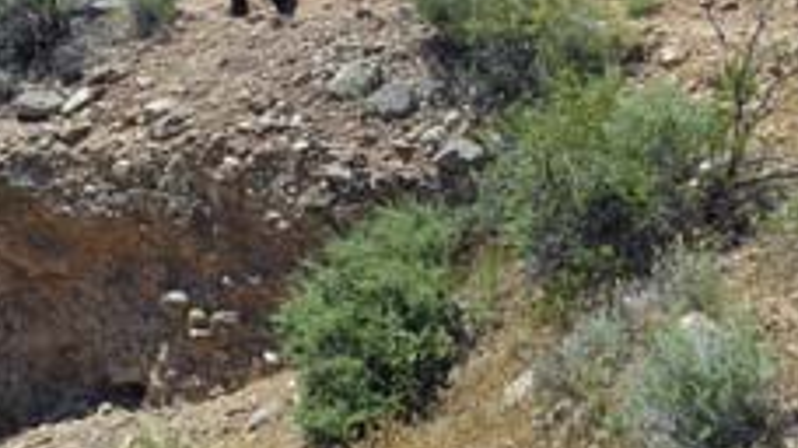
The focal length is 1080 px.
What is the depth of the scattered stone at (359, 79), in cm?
762.1
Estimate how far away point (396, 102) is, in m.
7.381
